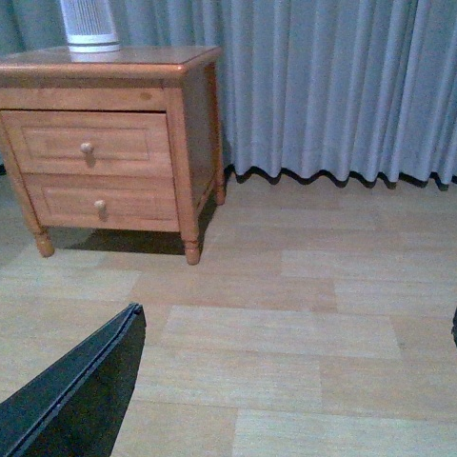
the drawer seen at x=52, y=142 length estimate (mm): 367
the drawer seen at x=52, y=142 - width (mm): 140
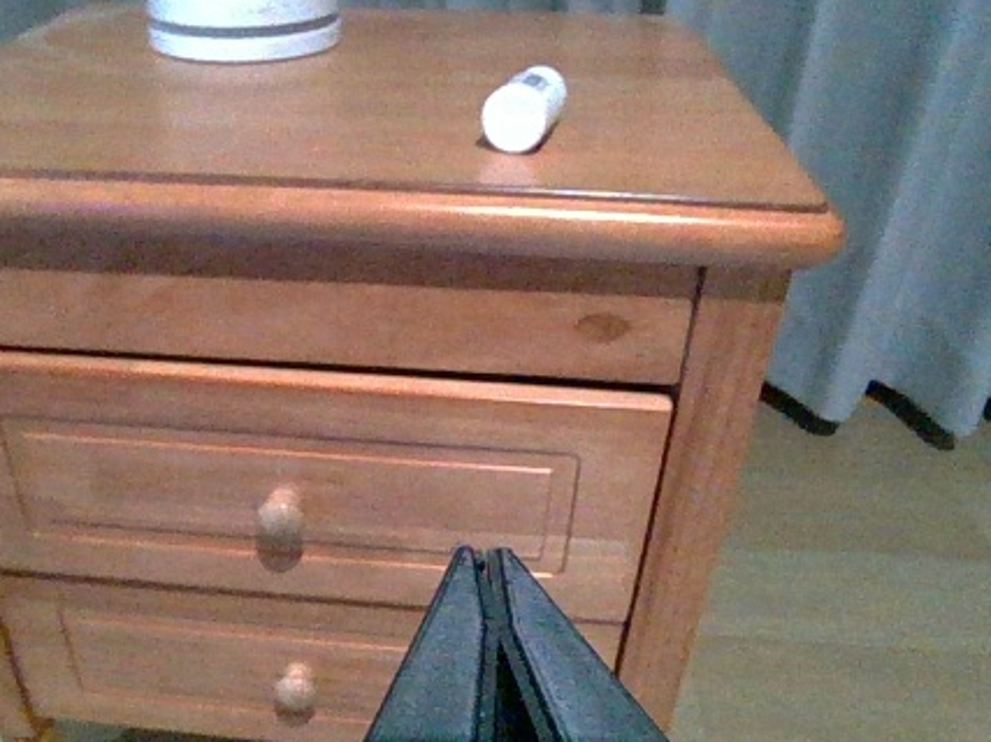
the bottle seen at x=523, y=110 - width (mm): 29
